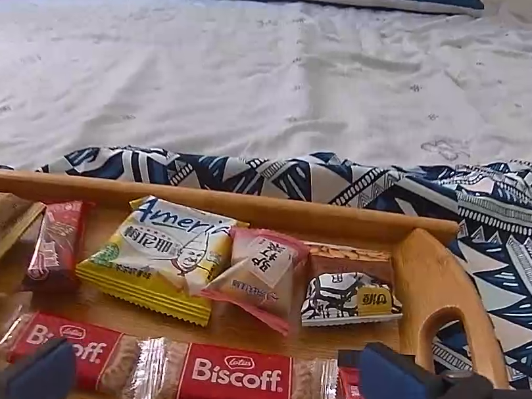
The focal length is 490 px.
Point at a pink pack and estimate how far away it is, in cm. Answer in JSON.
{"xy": [265, 271], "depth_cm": 23.9}
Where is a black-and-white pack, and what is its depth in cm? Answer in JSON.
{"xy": [350, 300], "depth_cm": 23.3}
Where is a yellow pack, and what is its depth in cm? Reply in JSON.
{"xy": [166, 261], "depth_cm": 25.5}
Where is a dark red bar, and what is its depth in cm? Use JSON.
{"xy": [58, 244], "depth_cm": 26.6}
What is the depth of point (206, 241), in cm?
27.1
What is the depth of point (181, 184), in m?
0.337
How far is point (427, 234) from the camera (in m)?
0.273
